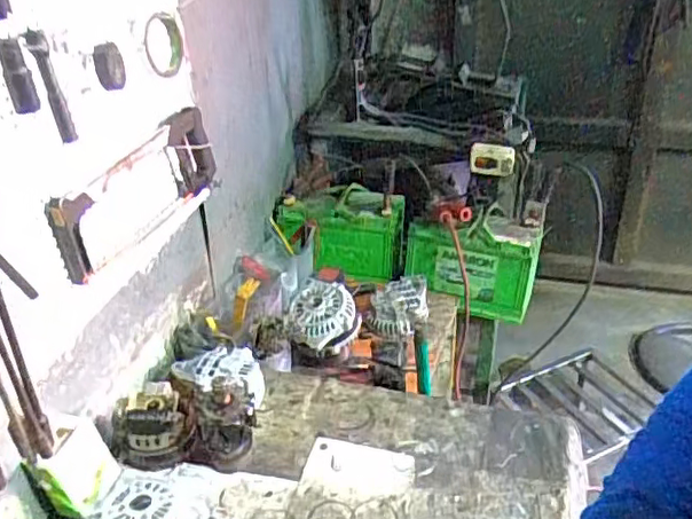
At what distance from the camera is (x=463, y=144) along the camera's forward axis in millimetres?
1677

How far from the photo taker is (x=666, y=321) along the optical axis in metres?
2.207

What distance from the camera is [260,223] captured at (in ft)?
5.129

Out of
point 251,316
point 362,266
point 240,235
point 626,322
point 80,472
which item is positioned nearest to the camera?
point 80,472

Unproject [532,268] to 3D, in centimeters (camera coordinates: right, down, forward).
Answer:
(44.2, 2.2, 155.3)

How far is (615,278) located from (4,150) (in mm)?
2042

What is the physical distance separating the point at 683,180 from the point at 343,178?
1.201 meters

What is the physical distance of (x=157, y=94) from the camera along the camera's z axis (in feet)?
3.422

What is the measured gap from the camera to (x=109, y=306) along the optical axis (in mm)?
1061

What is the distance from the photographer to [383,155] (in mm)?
1648

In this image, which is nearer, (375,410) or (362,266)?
(375,410)

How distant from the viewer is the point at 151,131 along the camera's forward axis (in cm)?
107.7

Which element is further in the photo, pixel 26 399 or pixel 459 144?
pixel 459 144

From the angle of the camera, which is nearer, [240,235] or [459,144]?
[240,235]

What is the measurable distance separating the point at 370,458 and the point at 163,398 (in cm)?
33.7

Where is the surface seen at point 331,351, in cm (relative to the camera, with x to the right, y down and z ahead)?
(-2.7, 18.0, 129.4)

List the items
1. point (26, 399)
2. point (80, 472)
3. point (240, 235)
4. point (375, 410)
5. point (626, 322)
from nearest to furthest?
point (26, 399)
point (80, 472)
point (375, 410)
point (240, 235)
point (626, 322)

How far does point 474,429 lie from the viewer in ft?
3.544

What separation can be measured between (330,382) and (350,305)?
166 mm

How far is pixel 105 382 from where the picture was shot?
3.503 feet

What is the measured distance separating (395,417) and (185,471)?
350 mm

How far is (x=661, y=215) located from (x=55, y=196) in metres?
2.002

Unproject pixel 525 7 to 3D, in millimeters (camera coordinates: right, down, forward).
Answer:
(525, -736, 1938)
